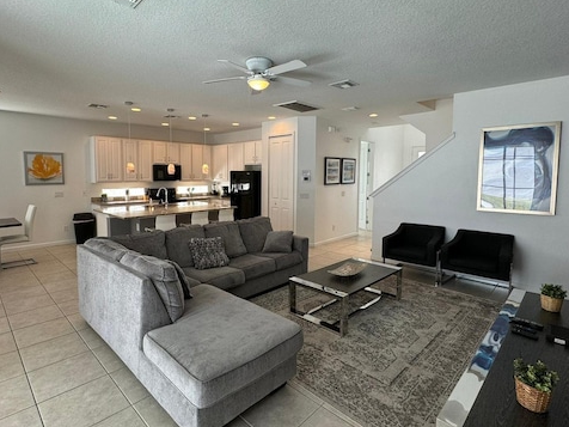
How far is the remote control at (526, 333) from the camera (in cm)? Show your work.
Opposite edges: (510, 328), (540, 334)
Real span across the line of sight ≈ 20.8 cm
Apparent span = sqrt((540 - 510)^2 + (334 - 328)^2) = 31 px
Focal length ≈ 320 px
Depth = focal length * real span / apparent span = 320 * 20.8 / 31 = 214.7 cm
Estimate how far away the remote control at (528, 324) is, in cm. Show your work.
Opposite edges: (510, 320), (543, 327)
Real span across the line of sight ≈ 24.2 cm
Apparent span = sqrt((543 - 510)^2 + (327 - 320)^2) = 34 px
Depth = focal length * real span / apparent span = 320 * 24.2 / 34 = 227.8 cm
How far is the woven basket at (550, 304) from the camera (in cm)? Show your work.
Opposite edges: (539, 299), (562, 305)
Real span across the line of sight ≈ 18.6 cm
Apparent span = sqrt((562 - 539)^2 + (305 - 299)^2) = 24 px
Depth = focal length * real span / apparent span = 320 * 18.6 / 24 = 248.0 cm
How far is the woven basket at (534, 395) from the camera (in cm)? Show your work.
Opposite edges: (514, 391), (549, 405)
Real span across the line of sight ≈ 16.6 cm
Apparent span = sqrt((549 - 514)^2 + (405 - 391)^2) = 38 px
Depth = focal length * real span / apparent span = 320 * 16.6 / 38 = 139.8 cm
